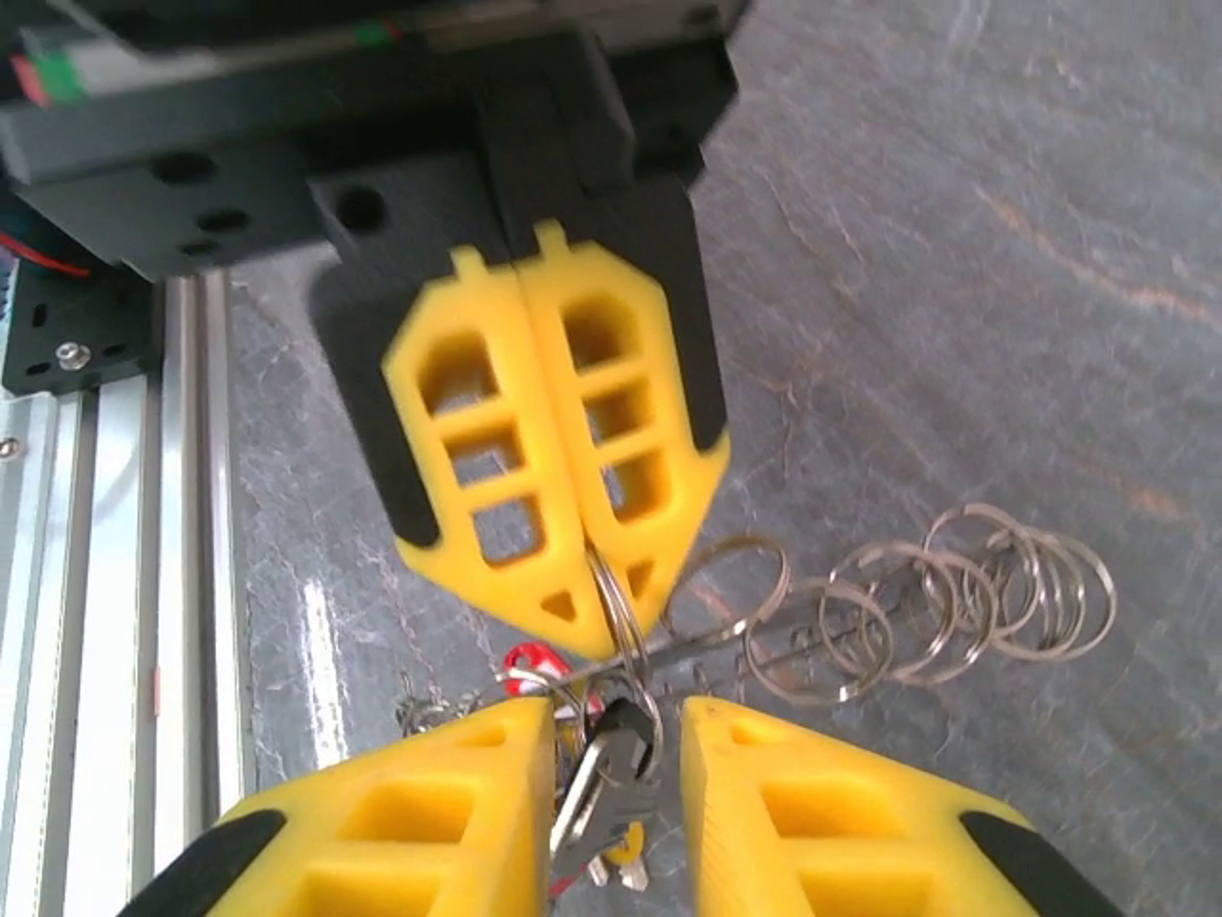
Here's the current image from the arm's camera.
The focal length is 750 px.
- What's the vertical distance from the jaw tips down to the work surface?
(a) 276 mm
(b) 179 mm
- b
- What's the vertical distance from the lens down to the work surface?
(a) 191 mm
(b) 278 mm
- b
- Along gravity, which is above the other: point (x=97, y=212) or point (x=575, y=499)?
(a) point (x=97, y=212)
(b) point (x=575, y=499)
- a
